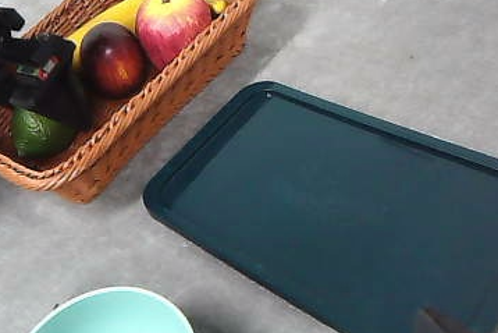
**Question:** Before I pick it up, is the avocado at (41,135) wider than 8 centimeters?
**Answer:** no

**Question:** From where this photo was taken, how far away is the avocado at (41,135)? I need it in centimetres.
**Answer:** about 53.2 centimeters

**Question:** How far back from the lens is the dark tray at (354,215)? I need it in centimetres.
**Answer:** about 43.6 centimeters

